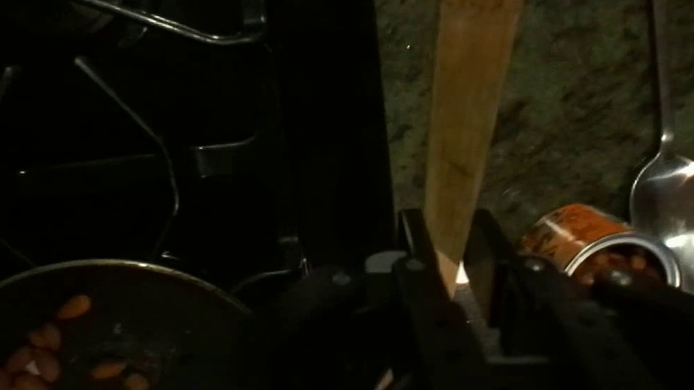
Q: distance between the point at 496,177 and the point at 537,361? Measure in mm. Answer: 281mm
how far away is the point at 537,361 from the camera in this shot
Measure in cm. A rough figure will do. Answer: 9cm
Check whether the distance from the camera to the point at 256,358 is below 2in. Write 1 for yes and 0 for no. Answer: 0
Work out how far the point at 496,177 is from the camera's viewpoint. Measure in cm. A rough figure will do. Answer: 36cm
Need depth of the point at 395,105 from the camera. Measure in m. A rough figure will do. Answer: 0.34m
